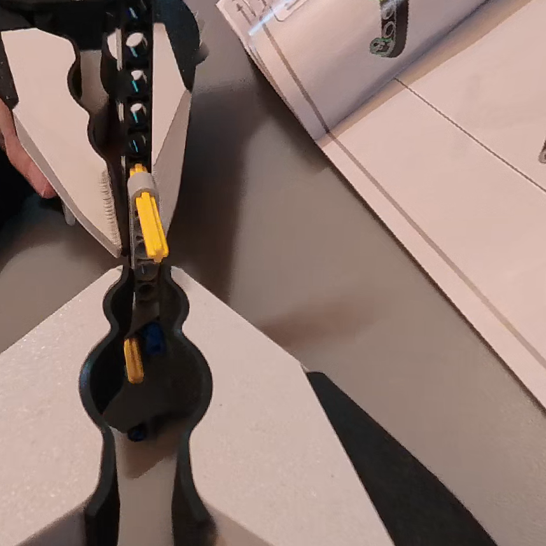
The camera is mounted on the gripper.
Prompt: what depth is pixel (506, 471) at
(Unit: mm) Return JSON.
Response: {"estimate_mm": 121}

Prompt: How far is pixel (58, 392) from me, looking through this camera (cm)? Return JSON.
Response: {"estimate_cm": 8.1}

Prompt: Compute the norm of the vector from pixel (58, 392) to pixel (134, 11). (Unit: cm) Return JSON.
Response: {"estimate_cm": 8.4}

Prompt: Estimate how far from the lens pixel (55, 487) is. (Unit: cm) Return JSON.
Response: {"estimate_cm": 6.5}

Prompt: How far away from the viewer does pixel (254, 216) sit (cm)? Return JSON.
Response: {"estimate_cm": 20.8}

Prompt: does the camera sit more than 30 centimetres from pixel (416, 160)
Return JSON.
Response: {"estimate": false}

